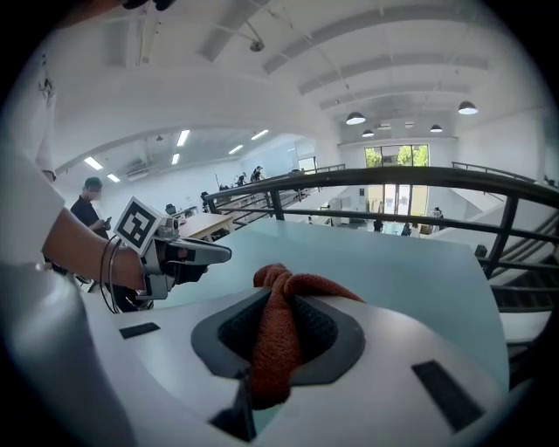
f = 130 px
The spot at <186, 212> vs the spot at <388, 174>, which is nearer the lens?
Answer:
The spot at <388, 174>
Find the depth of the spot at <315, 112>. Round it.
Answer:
3.87 m
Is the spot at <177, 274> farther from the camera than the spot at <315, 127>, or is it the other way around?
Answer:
The spot at <315, 127>
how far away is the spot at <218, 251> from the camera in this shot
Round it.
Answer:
0.21 m
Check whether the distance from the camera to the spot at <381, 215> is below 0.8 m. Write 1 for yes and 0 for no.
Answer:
1
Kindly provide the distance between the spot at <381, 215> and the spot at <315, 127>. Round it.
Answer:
4.91 m
